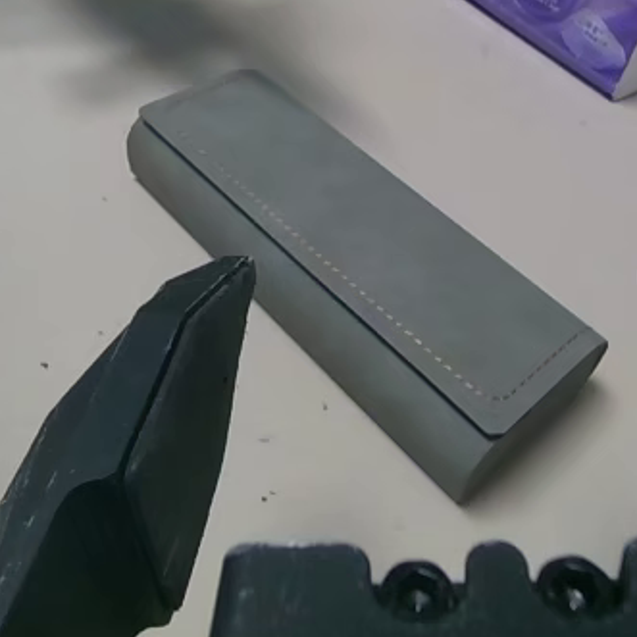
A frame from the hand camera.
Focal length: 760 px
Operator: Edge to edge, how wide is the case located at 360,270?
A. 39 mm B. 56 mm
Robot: B
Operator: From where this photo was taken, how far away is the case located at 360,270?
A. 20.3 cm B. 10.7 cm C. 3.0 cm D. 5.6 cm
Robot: A
